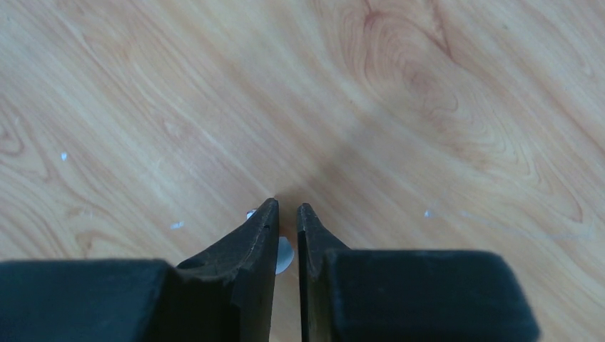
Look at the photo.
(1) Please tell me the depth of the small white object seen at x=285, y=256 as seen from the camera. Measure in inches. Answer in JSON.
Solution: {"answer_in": 6.0}
